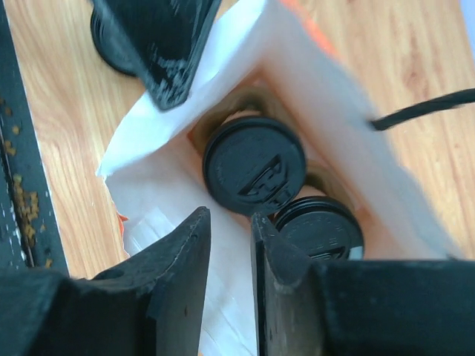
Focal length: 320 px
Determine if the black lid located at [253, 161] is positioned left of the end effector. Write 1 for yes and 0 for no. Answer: 0
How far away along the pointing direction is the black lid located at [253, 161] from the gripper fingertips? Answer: About 9.1 centimeters, forward only.
